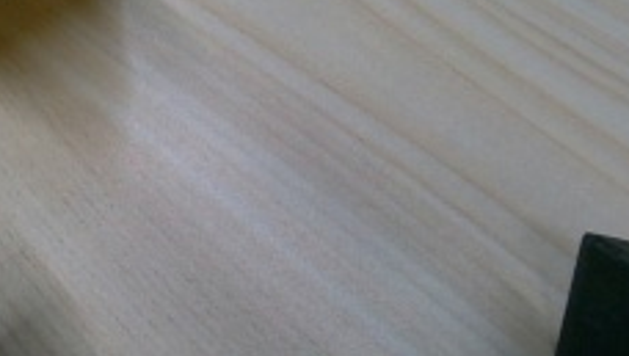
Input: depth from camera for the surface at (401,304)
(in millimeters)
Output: Roughly 105mm
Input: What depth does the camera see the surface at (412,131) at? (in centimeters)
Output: Roughly 12.3cm
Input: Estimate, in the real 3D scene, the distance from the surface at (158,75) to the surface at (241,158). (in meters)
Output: Roughly 0.026m
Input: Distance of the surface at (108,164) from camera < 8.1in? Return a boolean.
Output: True
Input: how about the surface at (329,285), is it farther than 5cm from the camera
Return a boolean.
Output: True
